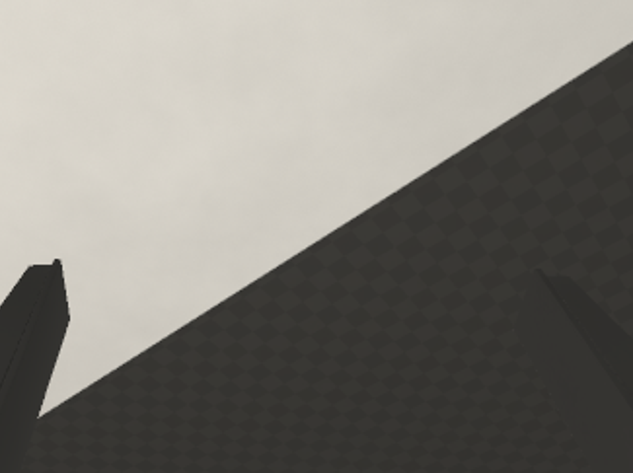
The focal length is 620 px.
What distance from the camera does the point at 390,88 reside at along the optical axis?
1.012 ft

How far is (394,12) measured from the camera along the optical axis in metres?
0.288

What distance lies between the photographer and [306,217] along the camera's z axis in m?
0.344

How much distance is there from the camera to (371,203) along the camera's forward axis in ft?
1.132

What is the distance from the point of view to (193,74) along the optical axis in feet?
0.949

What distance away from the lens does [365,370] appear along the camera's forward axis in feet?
4.510

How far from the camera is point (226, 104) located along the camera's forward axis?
0.300 meters

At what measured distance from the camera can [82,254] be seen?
0.338 metres

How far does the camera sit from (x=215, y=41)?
0.282 meters
